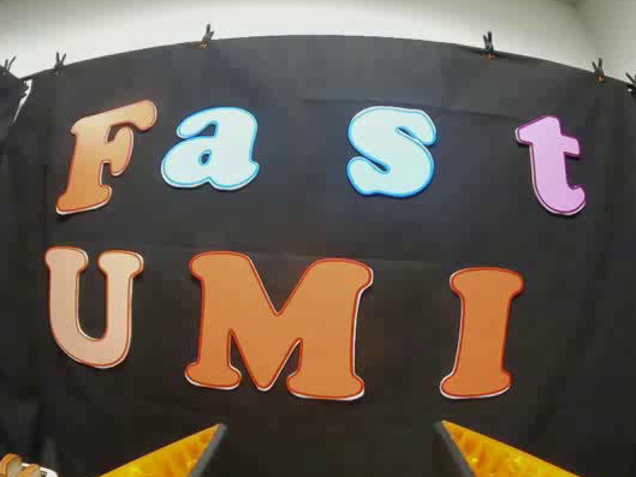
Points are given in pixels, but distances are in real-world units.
- Kindly provide the distance between point (393,469) and point (635,95). Use a full sentence.
- The distance from point (393,469) to point (635,95) is 136.7 cm.
- Estimate how far from the lens point (295,285) is. Use a full sentence.
- The estimated depth of point (295,285) from the camera is 74.1 cm.
- Tell me how far into the scene point (336,33) sits, measured from the camera. Use a full sentence.
- The scene depth at point (336,33) is 100.9 cm.
- How far off is point (635,95) from whoever took this picture? Use a full sentence.
- The distance from the camera to point (635,95) is 84.6 cm.
